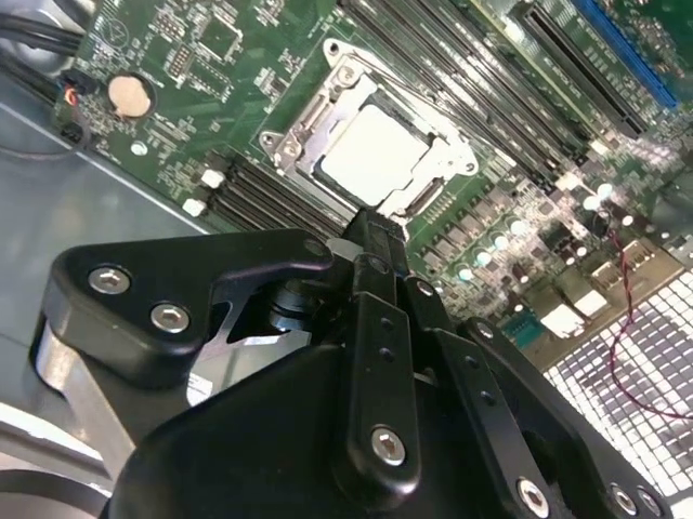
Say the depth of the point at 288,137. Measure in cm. The depth is 22.4 centimetres.
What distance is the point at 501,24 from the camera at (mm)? Somewhere near 201 millimetres.
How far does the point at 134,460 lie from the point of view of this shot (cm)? Maybe 5.5 centimetres.
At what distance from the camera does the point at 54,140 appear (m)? It's about 0.220 metres away.
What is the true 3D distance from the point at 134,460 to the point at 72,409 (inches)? Looks like 1.3 inches.
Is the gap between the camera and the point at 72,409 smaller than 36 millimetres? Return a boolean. False
